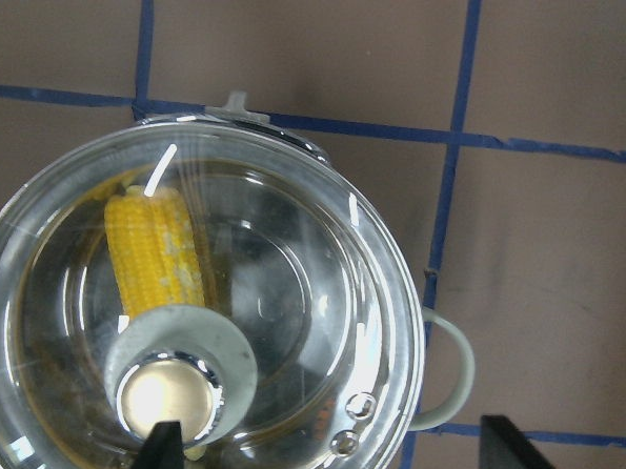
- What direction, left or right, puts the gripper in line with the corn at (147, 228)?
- left
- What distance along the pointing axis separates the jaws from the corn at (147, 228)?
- 5.1in
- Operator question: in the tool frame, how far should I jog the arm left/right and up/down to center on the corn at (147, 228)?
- left: 3.8in; up: 2.4in
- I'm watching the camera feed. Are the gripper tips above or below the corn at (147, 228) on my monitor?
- below
